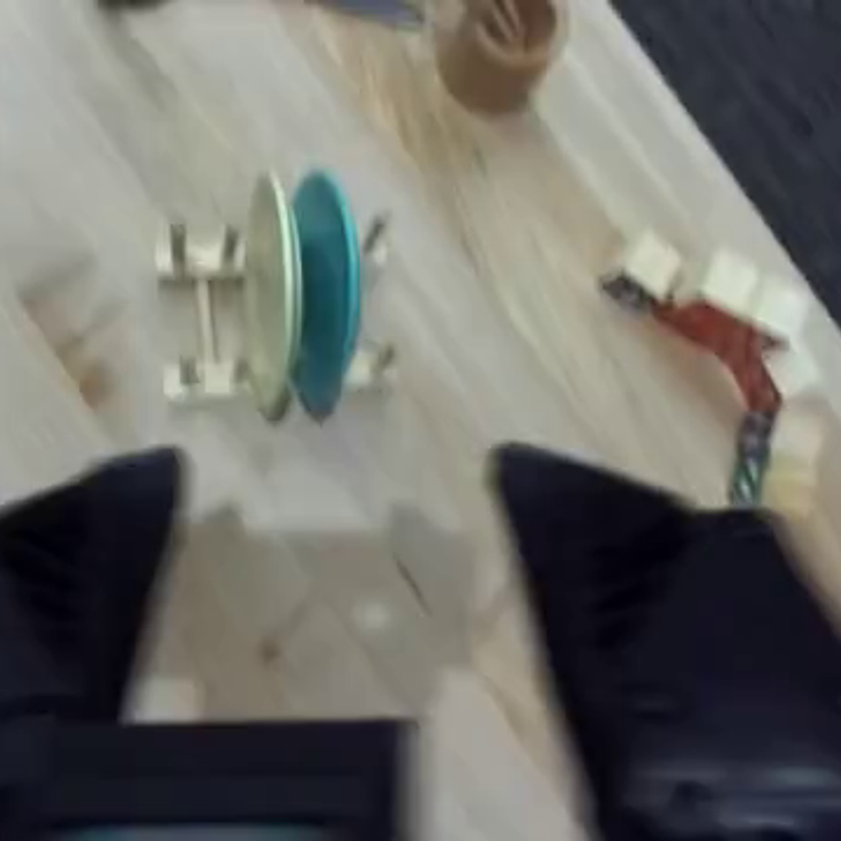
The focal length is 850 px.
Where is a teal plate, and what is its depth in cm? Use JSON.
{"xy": [323, 286], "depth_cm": 38.6}
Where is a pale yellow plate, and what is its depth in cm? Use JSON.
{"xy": [272, 295], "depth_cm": 37.5}
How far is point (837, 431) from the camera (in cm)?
52.2
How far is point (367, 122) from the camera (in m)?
0.505
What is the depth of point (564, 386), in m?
0.499
